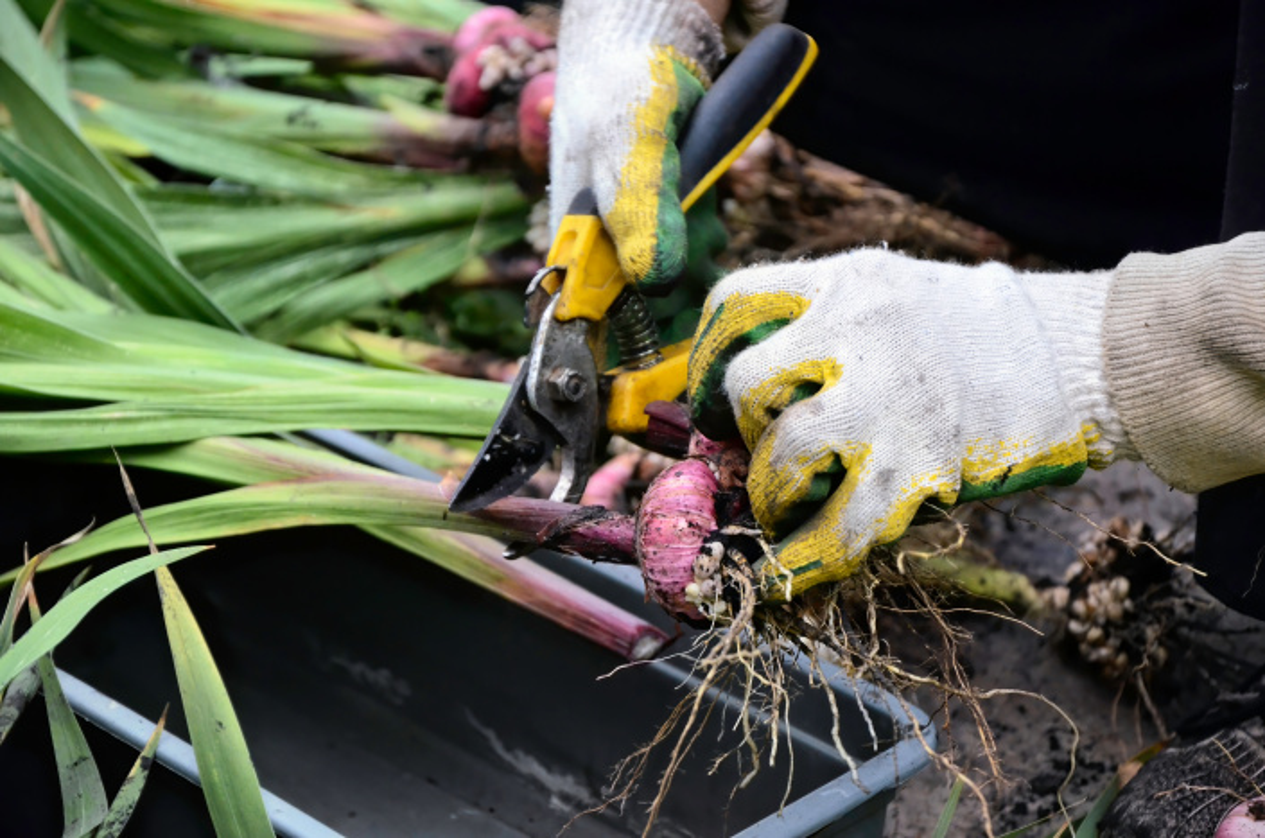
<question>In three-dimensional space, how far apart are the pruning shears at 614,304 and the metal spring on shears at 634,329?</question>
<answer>1.4 centimetres.</answer>
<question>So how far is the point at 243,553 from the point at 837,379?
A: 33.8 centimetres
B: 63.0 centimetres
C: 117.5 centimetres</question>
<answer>A</answer>
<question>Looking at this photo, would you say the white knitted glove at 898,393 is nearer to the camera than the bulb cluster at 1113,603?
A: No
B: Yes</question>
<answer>B</answer>
